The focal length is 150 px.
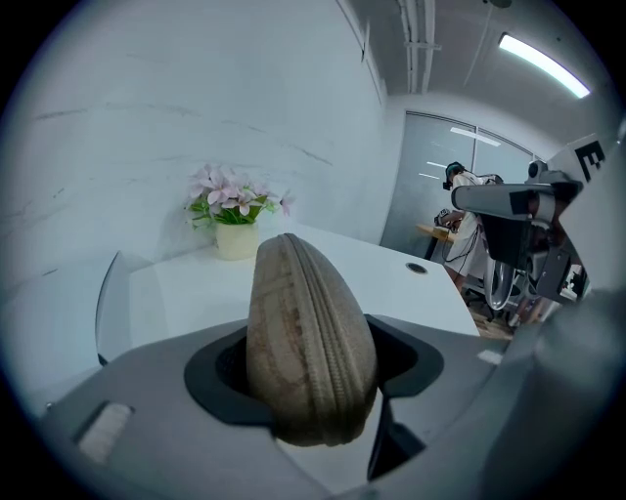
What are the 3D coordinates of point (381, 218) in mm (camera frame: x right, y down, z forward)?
(991, -437, 2026)

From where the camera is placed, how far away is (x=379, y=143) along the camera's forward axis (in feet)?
4.997

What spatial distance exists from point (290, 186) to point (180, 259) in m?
0.420

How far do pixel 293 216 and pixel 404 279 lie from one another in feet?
1.527

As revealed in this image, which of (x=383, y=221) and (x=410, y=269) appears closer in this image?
(x=410, y=269)

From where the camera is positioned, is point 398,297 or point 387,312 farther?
point 398,297

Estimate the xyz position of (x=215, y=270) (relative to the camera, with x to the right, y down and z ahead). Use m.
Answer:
(-0.188, 0.042, 0.251)

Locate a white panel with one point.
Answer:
(590, 157)

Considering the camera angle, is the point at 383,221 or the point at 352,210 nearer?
the point at 352,210

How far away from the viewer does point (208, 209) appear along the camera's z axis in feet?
0.789

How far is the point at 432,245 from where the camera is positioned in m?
1.381

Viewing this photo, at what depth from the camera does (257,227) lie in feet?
1.033

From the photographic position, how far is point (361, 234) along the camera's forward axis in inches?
71.66

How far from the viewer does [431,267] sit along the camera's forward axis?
38.8cm

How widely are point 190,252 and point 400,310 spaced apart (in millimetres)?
450

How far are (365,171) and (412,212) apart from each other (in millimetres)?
1057

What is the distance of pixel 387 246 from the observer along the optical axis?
2.148m

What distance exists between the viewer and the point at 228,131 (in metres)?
0.265
